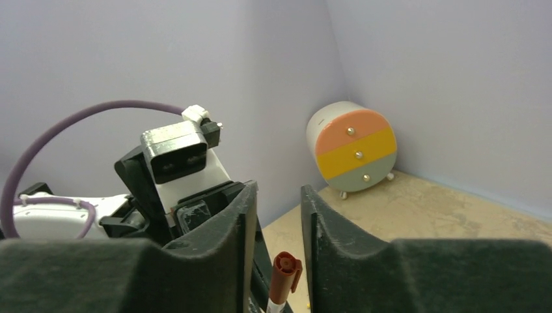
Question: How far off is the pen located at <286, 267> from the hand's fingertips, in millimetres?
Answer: 38 millimetres.

